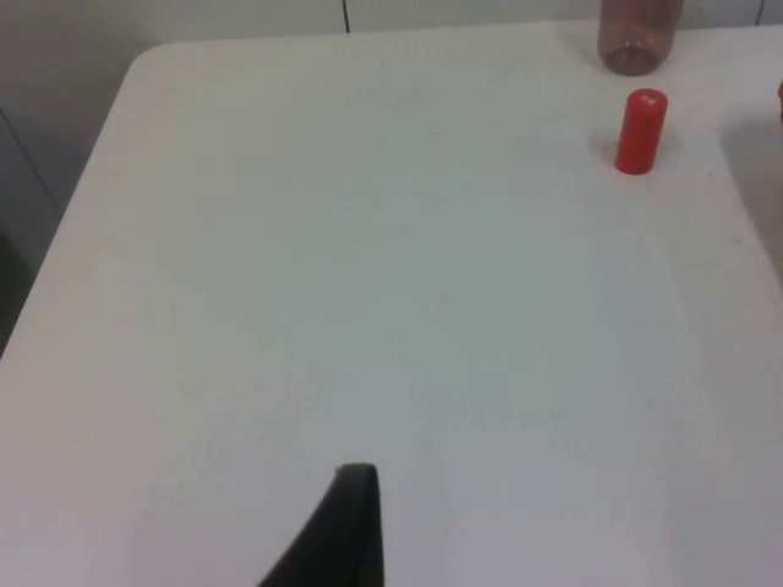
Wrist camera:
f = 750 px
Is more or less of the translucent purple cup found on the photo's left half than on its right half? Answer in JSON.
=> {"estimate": "less"}
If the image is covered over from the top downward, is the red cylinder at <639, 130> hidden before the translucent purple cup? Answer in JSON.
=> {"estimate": "no"}
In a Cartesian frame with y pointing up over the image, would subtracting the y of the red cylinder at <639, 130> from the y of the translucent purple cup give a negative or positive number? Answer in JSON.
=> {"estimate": "positive"}
